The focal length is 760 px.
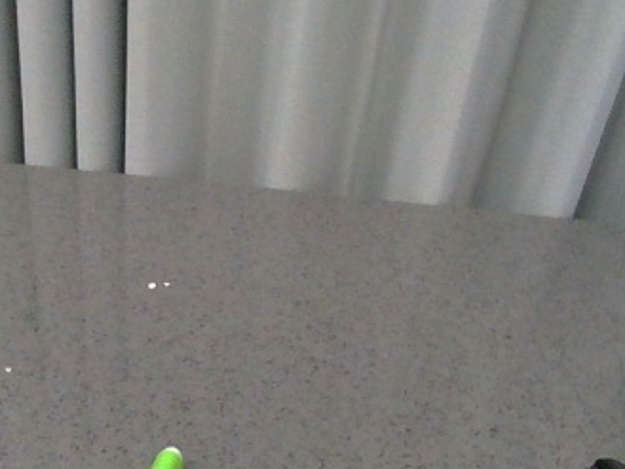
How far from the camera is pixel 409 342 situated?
0.533 m

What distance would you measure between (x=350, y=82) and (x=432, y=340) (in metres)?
0.274

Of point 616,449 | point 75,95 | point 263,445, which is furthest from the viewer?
point 75,95

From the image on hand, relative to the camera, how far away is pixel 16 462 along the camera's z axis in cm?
38.1

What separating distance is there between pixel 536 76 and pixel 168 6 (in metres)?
0.329

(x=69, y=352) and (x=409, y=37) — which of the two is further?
(x=409, y=37)

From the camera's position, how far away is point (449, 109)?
2.287ft

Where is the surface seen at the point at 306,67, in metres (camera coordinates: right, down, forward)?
(-0.007, -0.145, 0.681)

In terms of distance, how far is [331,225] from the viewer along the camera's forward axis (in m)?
0.686

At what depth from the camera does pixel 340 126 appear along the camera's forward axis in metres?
0.726

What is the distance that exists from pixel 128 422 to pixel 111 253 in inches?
7.93

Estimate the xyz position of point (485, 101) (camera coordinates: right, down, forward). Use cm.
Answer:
(14.9, -11.6, 70.9)

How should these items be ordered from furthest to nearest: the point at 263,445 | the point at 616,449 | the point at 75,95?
1. the point at 75,95
2. the point at 616,449
3. the point at 263,445

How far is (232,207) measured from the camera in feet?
2.279

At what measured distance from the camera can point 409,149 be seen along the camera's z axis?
730mm

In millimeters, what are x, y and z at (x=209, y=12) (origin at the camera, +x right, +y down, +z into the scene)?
(-90, -193, 671)

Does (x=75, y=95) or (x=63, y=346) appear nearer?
(x=63, y=346)

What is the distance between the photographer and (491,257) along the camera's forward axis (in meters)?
0.664

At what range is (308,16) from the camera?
659 millimetres

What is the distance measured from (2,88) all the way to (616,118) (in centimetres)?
56.3

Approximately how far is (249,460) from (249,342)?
0.111 m

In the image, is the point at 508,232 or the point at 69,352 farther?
the point at 508,232

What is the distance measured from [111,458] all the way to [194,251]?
24.3 centimetres
